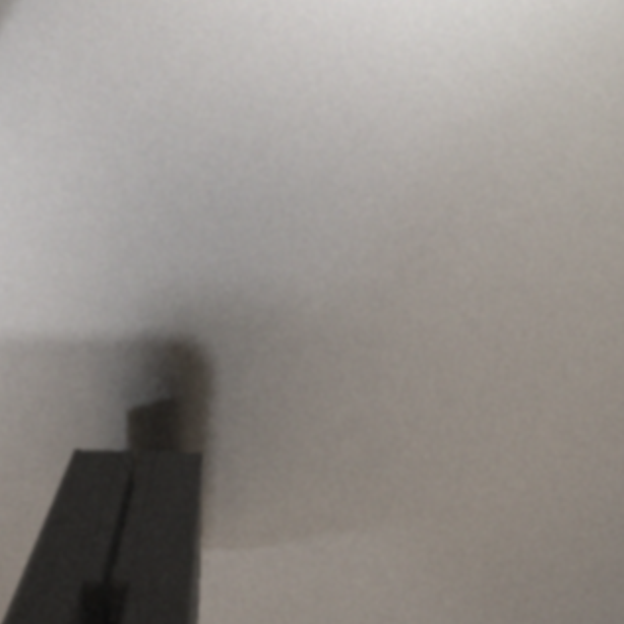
Distance between end-effector fingertips and the tray at (256, 203)?
[A] 0.122 meters
[B] 0.212 meters
[C] 0.040 meters
[D] 0.070 meters
[C] 0.040 meters
Gripper needs to face the surface at (276, 392). What's the shift across and up/down?
right by 0.017 meters and up by 0.014 meters
Does the surface at (310, 500) appear on the left or right relative to the tool tip?
[A] left
[B] right
[B] right
find the forward offset of the surface at (276, 392) from the fingertips along the approach axis
0.006 meters
